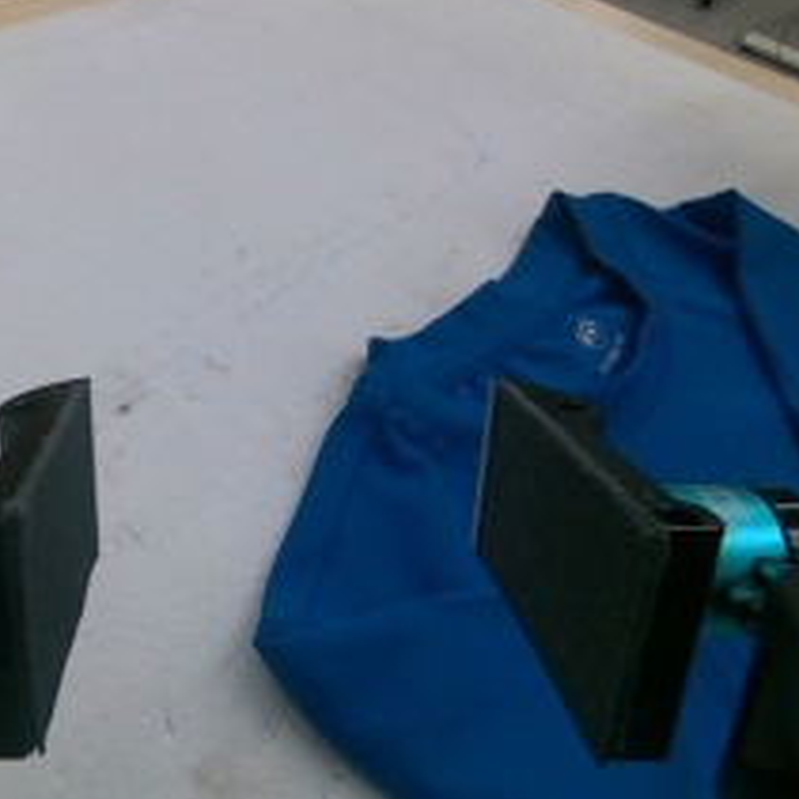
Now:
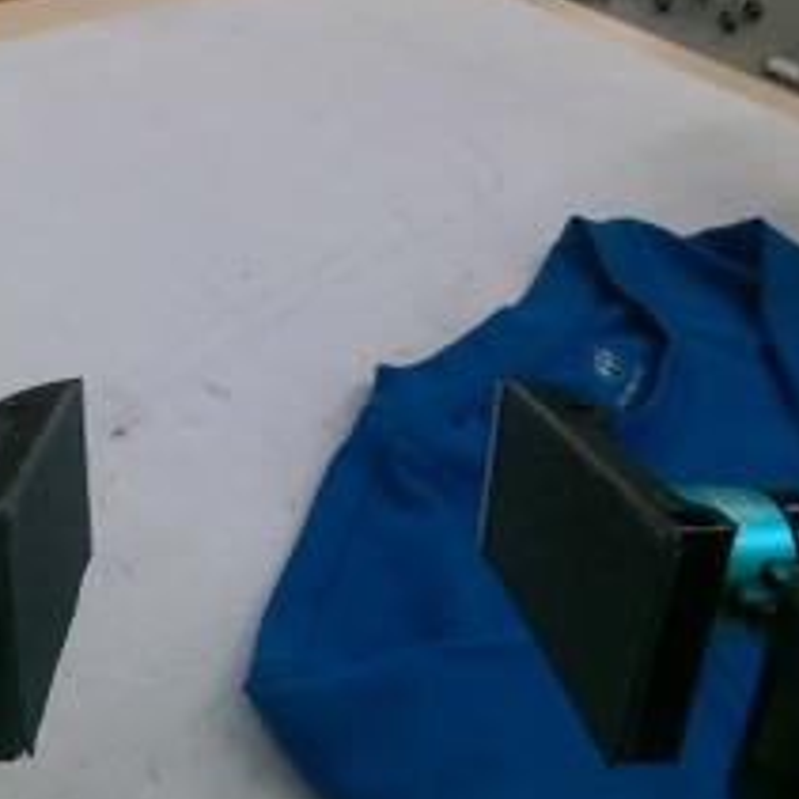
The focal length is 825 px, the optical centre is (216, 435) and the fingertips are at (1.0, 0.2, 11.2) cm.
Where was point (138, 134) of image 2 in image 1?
[128, 121]
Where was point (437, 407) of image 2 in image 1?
[428, 376]
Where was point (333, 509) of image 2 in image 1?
[332, 476]
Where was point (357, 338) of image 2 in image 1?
[349, 313]
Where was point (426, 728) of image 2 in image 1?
[426, 676]
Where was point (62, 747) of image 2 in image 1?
[83, 703]
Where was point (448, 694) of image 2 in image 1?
[446, 644]
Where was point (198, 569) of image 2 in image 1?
[205, 536]
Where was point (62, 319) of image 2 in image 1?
[64, 302]
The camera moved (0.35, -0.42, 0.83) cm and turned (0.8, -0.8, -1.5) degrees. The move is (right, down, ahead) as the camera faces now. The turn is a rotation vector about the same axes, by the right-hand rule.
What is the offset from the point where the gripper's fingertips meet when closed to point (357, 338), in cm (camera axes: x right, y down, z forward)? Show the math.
Same point in image 1: (349, 313)
Lens distortion: small
Corrected for the turn = (349, 313) rotated by (-0.8, 0.8, 1.5) degrees = (364, 328)
Disparity in y = 328 - 338 = -10 px
Pixels from centre = 328 - 435 = -107 px
Depth = (focal length × move down - pixels from centre × move ahead) / disparity = (825 × (-0.42) - (-107) × 0.83) / (-10) = (-346.5 - (-88.81)) / (-10) = -257.69 / (-10) = 25.8 cm
Right of the camera = (x - centre x) × depth / focal length = (357 - 216) × 25.8 / 825 = 4.4 cm
Down from the camera = (y - centre y) × depth / focal length = (338 - 435) × 25.8 / 825 = -3.0 cm
Offset = (right, down, depth) - fingertips = (4.4, -3.0, 25.8) - (1.0, 0.2, 11.2) = (3.4, -3.2, 14.6) cm
Between the fingers? no
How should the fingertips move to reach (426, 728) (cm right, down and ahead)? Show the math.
Same point in image 1: (426, 676)
Lens distortion: small
Corrected for the turn = (426, 676) rotated by (-0.8, 0.8, 1.5) degrees = (433, 695)
Disparity in y = 695 - 728 = -33 px
Pixels from centre = 695 - 435 = 260 px
Depth = (focal length × move down - pixels from centre × move ahead) / disparity = (825 × (-0.42) - 260 × 0.83) / (-33) = (-346.5 - 215.8) / (-33) = -562.3 / (-33) = 17.0 cm
Right of the camera = (x - centre x) × depth / focal length = (426 - 216) × 17.0 / 825 = 4.3 cm
Down from the camera = (y - centre y) × depth / focal length = (728 - 435) × 17.0 / 825 = 6.0 cm
Offset = (right, down, depth) - fingertips = (4.3, 6.0, 17.0) - (1.0, 0.2, 11.2) = (3.3, 5.8, 5.8) cm
Between the fingers? no
